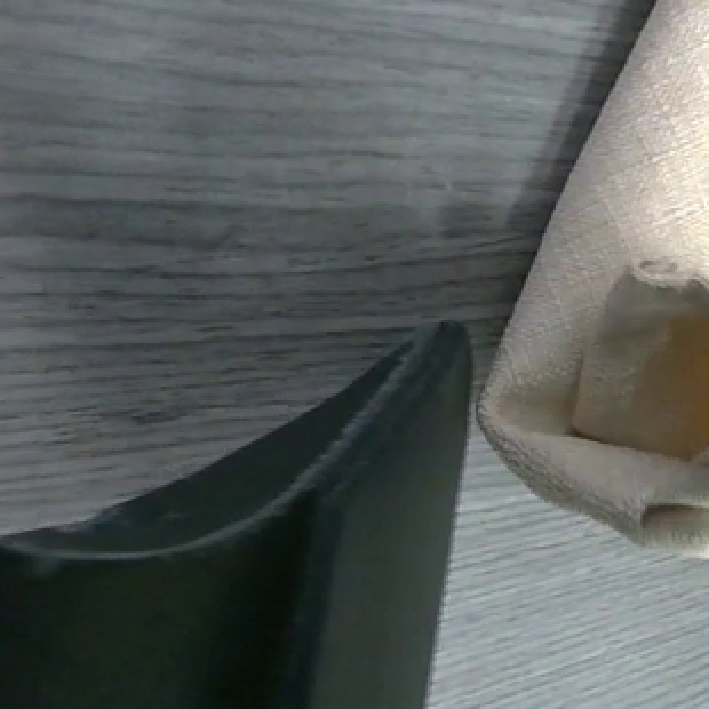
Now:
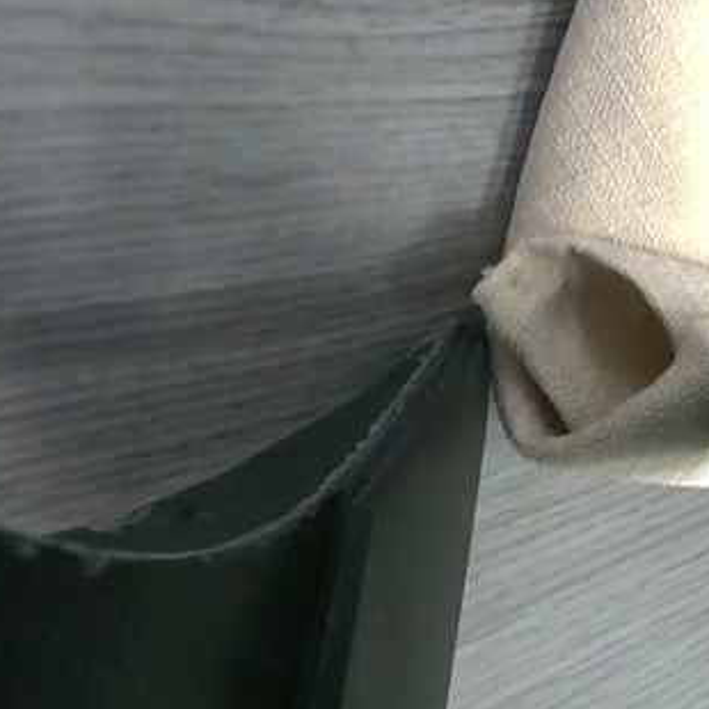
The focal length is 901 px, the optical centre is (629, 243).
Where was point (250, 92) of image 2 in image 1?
[155, 332]
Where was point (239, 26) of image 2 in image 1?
[150, 269]
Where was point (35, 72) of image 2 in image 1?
out of view
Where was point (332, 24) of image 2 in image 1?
[251, 263]
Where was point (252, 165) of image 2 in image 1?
[149, 402]
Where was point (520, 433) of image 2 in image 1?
moved
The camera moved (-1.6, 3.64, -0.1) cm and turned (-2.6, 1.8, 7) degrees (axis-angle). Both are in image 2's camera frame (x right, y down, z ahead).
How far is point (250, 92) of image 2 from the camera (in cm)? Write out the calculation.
Same point in image 1: (155, 332)
Lens distortion: small
With the camera's turn undone = (155, 332) rotated by (2.6, -1.8, -7) degrees = (133, 352)
Shift in y = 352 - 92 = 260 px
Pixels from centre = 352 - 243 = 109 px
Depth = (focal length * move down - pixels from centre * move ahead) / shift = (901 * 3.64 - 109 * (-0.1)) / 260 = (3279.64 - (-10.9)) / 260 = 3290.54 / 260 = 12.7 cm
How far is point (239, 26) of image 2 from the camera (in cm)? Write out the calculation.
Same point in image 1: (150, 269)
Lens distortion: small
With the camera's turn undone = (150, 269) rotated by (2.6, -1.8, -7) degrees = (118, 289)
Shift in y = 289 - 26 = 263 px
Pixels from centre = 289 - 243 = 46 px
Depth = (focal length * move down - pixels from centre * move ahead) / shift = (901 * 3.64 - 46 * (-0.1)) / 263 = (3279.64 - (-4.6)) / 263 = 3284.24 / 263 = 12.5 cm
